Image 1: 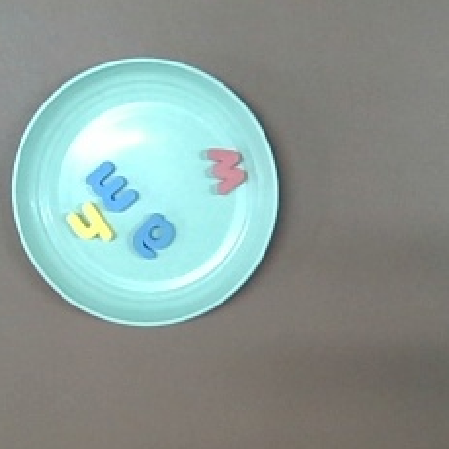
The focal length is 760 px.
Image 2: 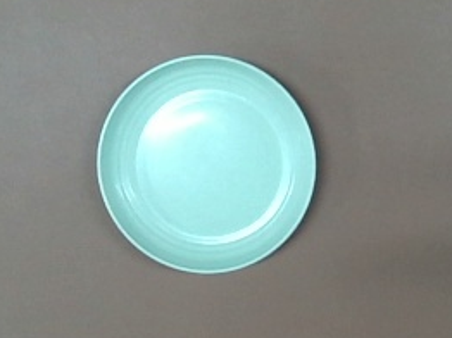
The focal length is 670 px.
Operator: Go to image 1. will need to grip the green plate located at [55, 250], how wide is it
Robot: 200 millimeters
